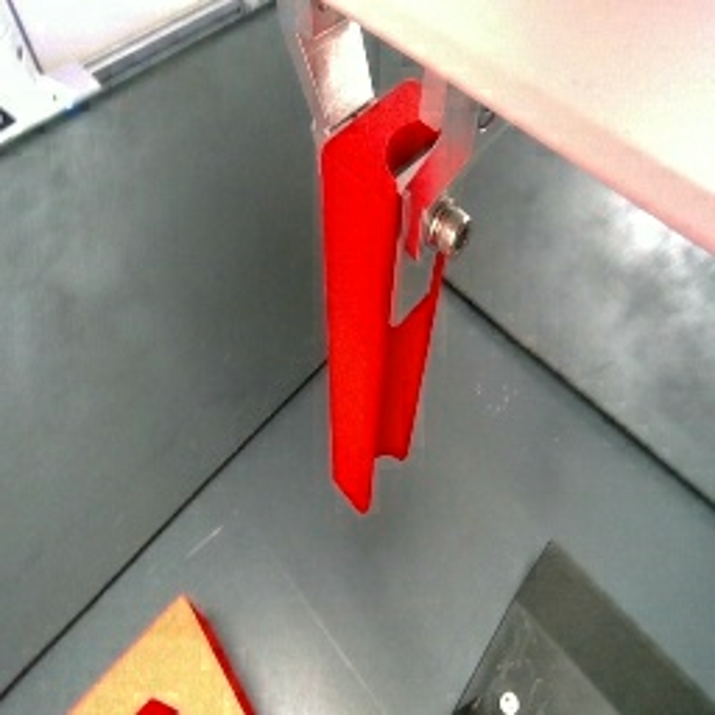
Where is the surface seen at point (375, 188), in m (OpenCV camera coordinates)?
(0.008, -0.038, 0.129)

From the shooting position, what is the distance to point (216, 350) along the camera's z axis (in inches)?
13.35

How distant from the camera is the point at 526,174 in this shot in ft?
1.29

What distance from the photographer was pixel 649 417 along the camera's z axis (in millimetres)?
345

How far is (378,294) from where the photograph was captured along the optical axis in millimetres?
153

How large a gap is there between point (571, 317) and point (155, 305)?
13.22 inches

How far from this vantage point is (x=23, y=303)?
0.897 ft

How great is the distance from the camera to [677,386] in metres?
0.34

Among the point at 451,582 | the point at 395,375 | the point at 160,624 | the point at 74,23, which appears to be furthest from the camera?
the point at 74,23

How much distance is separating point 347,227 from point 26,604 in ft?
0.95

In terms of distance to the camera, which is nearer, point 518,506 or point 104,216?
point 104,216

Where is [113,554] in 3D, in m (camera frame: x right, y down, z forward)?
(-0.166, 0.103, 0.306)

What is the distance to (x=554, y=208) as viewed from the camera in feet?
1.25

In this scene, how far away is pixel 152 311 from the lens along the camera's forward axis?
1.027 ft

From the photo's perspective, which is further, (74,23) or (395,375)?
(74,23)

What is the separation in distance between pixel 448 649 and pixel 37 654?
0.27 m

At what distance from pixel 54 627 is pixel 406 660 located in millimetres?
235

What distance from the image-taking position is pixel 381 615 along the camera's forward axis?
0.30m

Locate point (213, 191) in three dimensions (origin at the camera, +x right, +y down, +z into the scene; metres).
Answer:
(-0.103, -0.097, 0.332)

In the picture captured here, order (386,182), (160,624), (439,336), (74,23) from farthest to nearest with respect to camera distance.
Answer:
(74,23) → (439,336) → (160,624) → (386,182)

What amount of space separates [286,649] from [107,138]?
0.29m

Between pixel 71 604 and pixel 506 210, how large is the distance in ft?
1.37

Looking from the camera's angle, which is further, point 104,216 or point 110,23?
point 110,23
